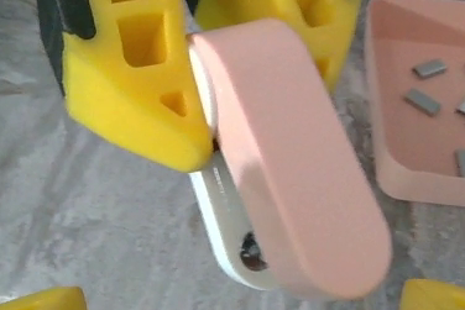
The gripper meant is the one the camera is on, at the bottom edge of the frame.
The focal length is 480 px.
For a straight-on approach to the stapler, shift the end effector 10mm to the right and 24mm up.
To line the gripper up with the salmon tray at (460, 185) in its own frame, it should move 137mm to the right and 90mm down.
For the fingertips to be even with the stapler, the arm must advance 13mm.
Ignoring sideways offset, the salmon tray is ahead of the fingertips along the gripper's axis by 184mm.
